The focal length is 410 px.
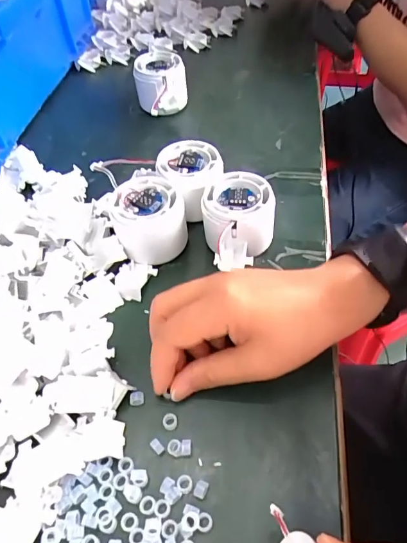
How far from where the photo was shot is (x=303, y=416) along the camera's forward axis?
0.26 meters

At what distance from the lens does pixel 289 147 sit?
435 mm

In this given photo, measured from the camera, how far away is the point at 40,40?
495 mm

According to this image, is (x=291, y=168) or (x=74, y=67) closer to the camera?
(x=291, y=168)

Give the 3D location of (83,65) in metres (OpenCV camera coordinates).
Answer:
(-0.164, -0.285, 0.576)

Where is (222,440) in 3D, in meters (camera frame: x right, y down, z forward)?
(0.012, 0.105, 0.254)

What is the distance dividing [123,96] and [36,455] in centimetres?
46.3

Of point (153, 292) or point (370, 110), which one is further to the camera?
point (370, 110)

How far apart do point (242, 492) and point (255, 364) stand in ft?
0.24

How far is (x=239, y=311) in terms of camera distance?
23.7 cm

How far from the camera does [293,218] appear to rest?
0.37 m

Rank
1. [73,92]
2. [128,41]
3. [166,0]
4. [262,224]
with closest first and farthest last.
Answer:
1. [262,224]
2. [73,92]
3. [128,41]
4. [166,0]

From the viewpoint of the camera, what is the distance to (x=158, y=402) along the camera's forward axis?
0.27m

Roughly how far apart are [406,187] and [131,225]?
0.55 m

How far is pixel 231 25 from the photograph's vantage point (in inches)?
25.06

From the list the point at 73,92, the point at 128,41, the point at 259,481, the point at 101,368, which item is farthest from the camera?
the point at 128,41

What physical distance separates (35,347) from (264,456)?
160 mm

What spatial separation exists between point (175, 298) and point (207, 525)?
0.424 ft

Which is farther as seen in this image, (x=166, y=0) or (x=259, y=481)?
(x=166, y=0)

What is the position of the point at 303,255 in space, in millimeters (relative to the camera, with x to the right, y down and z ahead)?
(86, -14, 344)

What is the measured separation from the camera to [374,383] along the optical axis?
1.422 feet

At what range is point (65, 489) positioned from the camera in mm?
239

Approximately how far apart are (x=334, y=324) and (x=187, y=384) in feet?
0.33
